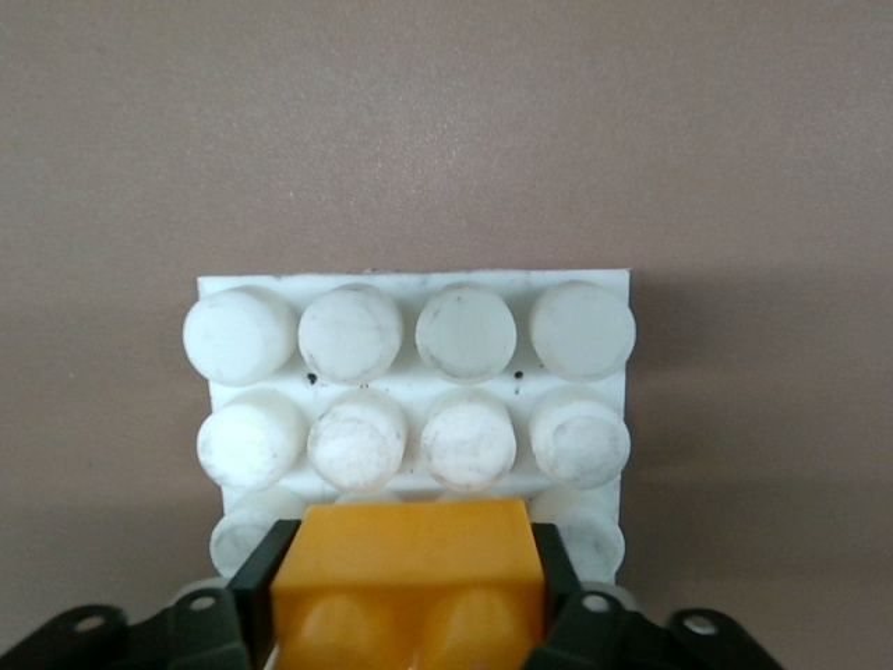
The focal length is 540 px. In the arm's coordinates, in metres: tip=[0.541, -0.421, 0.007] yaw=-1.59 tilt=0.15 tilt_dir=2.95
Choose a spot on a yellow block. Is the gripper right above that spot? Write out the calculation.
Yellow block: at (408, 585)
Spot straight below the gripper: (421, 512)
Error right in the image ≈ 0.003 m
Error up in the image ≈ 0.022 m, after correcting for the viewing angle (in raw pixels, the point is below the landing spot)
Image right, in the arm's axes = (cos(yaw), sin(yaw)) = (cos(-1.59), sin(-1.59)) = (-0.019, -1.000)
Image up, in the arm's axes = (-sin(yaw), cos(yaw)) = (1.000, -0.019)
Move = error right · image right + error up · image up = 0.003 · (-0.019, -1.000) + 0.022 · (1.000, -0.019) = (0.022, -0.003) m
Target = tip + move = (0.541, -0.421) + (0.022, -0.003) = (0.563, -0.424) m
Distance to move = √(0.022² + (-0.003)²) = 0.022 m
Lined up (within 0.02 m)? 0.022 ≥ 0.02, so no
